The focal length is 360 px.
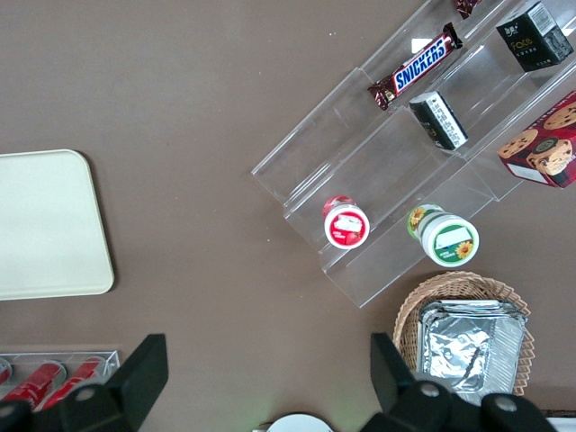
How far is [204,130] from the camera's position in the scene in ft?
1.891

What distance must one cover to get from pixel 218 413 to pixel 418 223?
577 mm

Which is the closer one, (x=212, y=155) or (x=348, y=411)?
(x=212, y=155)

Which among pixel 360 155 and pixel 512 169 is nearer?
pixel 512 169

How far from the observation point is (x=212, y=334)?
0.673 meters

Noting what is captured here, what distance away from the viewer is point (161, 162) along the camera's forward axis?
1.945 ft

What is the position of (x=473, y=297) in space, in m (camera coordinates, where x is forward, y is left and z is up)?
(0.623, -0.313, -0.146)

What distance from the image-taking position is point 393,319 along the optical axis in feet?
2.170

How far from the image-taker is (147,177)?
0.601 metres

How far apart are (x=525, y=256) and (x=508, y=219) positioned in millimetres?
76

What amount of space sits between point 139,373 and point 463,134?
0.430m

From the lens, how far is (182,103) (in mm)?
567

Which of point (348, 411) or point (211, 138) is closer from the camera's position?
point (211, 138)

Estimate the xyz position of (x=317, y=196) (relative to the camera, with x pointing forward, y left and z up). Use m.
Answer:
(0.571, -0.038, 0.027)

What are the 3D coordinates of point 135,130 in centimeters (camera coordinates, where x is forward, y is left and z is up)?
(58.1, 25.6, 13.4)

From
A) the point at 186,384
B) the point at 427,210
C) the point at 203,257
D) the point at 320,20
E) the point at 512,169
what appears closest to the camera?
the point at 427,210

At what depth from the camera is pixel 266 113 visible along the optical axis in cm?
56.6

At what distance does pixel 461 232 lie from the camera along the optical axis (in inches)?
13.65

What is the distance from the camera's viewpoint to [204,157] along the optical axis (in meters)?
0.589

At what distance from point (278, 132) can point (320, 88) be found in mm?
94

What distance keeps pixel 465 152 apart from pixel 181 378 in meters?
0.644

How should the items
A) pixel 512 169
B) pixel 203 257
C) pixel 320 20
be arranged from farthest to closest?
pixel 203 257, pixel 320 20, pixel 512 169

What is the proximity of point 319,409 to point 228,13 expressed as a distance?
0.722 metres
